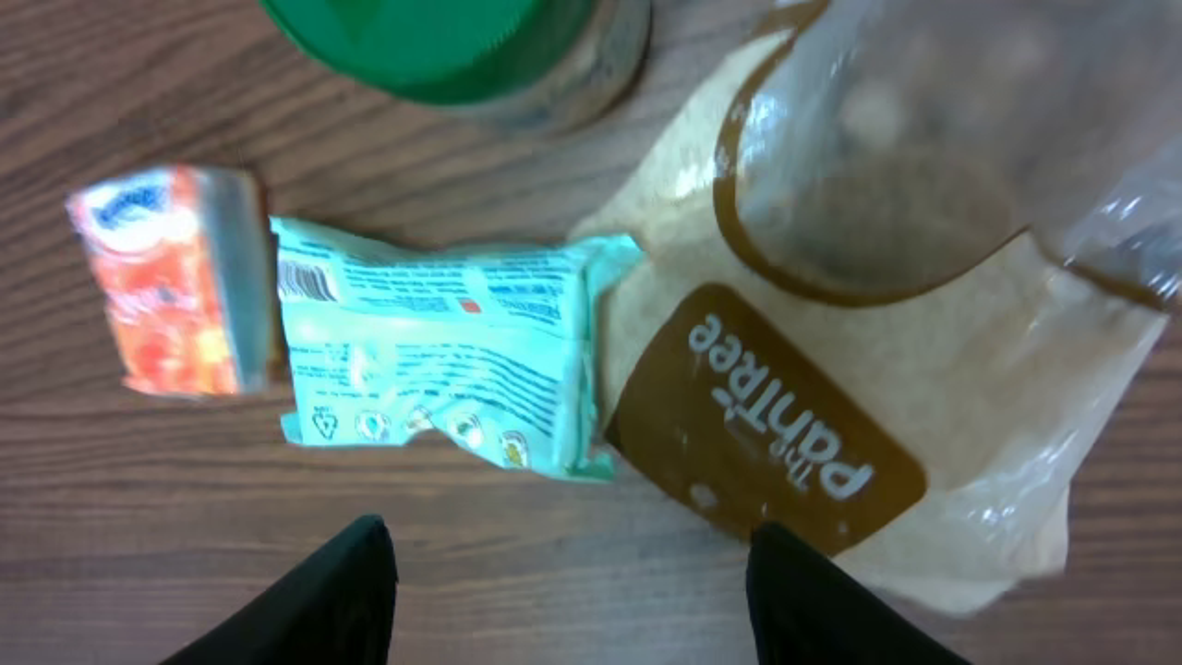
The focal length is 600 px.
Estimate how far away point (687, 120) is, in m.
0.17
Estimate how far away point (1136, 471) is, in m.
0.17
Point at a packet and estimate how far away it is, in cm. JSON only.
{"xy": [440, 340], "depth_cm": 17.7}
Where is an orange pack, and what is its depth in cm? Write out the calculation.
Position in the image: (170, 228)
Endpoints: (156, 168), (203, 394)
Size in the image = sqrt((203 - 156)**2 + (394 - 168)**2) = 231 px
Physical size ~ 7.5 cm
Distance = focal length * physical size / size in the image = 600 * 7.5 / 231 = 19.5 cm
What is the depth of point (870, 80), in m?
0.16
